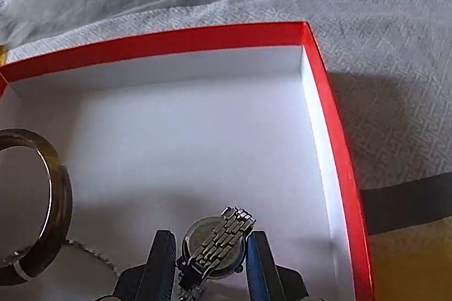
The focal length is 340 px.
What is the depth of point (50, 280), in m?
0.148
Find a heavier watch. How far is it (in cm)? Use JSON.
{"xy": [217, 247], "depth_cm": 11.6}
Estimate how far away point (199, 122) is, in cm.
19.2
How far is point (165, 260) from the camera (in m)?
0.097
